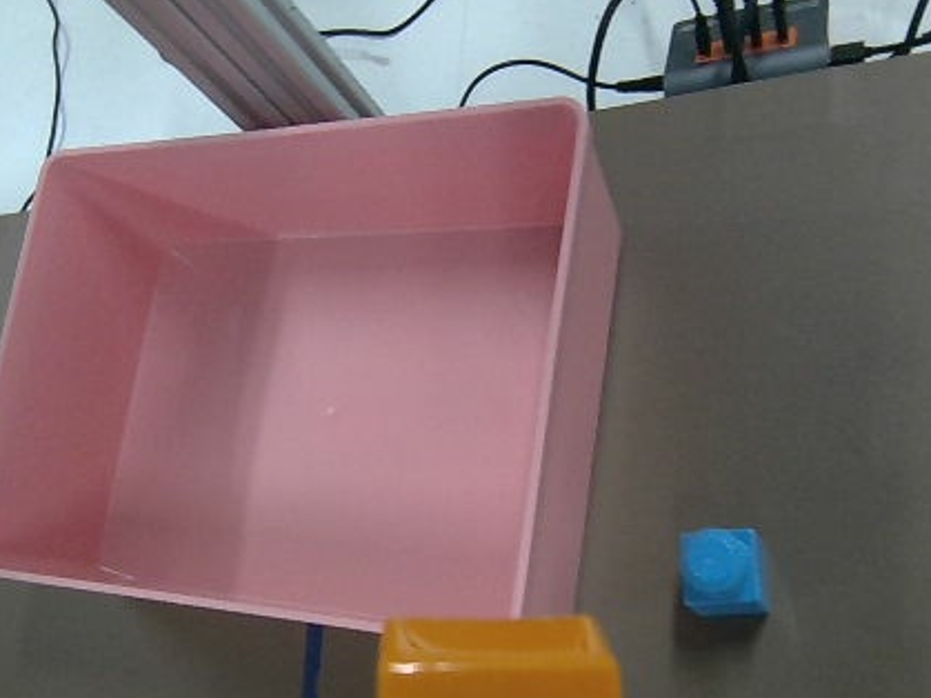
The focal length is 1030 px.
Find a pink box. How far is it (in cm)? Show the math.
Pixel: (301, 359)
Endpoints: (259, 611), (319, 126)
Size in pixels = sqrt((319 - 259)**2 + (611 - 126)**2) = 489 px
Physical size ~ 26.0 cm
Distance from the camera = focal length * physical size / size in pixels = 1030 * 26.0 / 489 = 54.8 cm
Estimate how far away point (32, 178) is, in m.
0.919
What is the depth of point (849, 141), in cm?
49.5
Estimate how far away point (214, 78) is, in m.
0.517
